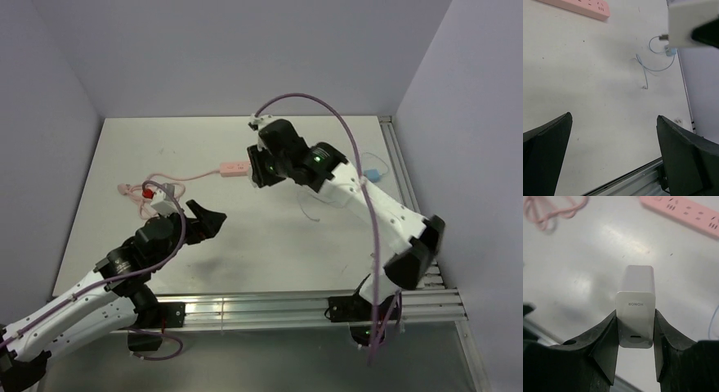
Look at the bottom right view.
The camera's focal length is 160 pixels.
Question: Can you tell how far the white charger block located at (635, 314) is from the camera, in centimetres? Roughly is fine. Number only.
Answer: 12

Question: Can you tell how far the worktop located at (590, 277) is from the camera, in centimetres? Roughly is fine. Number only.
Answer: 41

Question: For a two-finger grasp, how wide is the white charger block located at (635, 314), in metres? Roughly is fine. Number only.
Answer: 0.03

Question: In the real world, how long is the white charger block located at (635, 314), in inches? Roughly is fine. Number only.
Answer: 3

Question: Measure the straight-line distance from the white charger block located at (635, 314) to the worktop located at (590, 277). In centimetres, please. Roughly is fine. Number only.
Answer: 32

